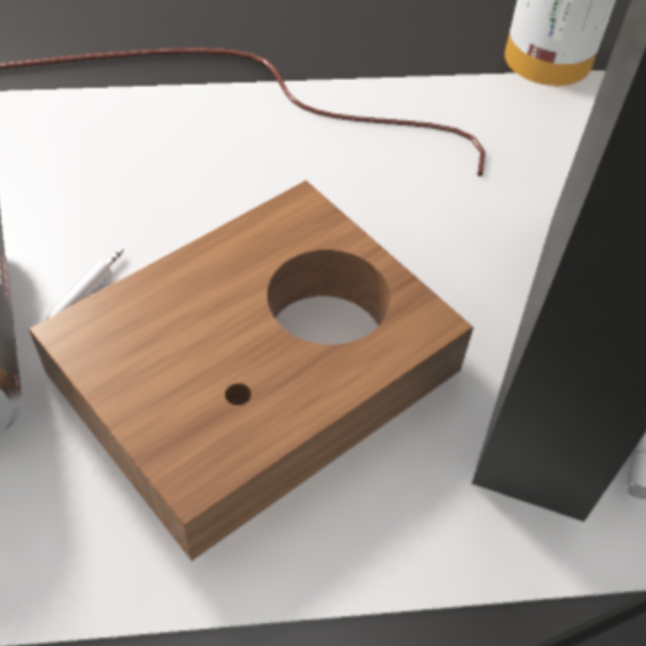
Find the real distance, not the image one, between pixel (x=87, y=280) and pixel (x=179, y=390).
3.7 inches

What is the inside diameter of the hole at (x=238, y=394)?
0.4 inches

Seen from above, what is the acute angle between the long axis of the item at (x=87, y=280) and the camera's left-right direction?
60°

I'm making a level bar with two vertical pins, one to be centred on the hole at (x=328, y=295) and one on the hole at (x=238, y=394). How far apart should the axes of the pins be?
2.4 inches

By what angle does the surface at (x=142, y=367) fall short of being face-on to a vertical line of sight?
0°

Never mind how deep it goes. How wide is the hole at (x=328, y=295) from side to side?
2.0 inches

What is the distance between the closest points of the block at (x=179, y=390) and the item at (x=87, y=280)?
0.7 inches

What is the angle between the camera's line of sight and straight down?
38°

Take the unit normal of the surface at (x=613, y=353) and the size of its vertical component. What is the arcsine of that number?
0°

